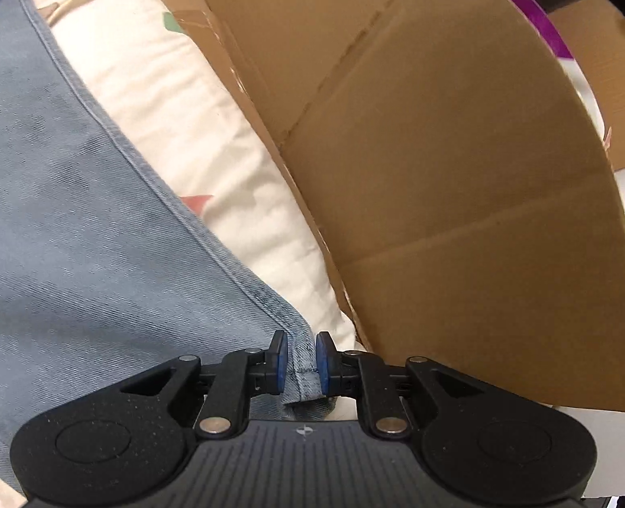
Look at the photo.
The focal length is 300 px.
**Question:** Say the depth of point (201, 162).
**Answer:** 18.4cm

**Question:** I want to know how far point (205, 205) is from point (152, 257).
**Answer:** 5.7cm

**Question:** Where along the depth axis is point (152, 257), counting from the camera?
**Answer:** 13.1cm

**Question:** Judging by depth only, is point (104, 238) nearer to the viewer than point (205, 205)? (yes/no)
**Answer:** yes

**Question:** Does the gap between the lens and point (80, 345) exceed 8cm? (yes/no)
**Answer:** yes

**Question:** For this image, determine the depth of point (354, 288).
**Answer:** 20.9cm

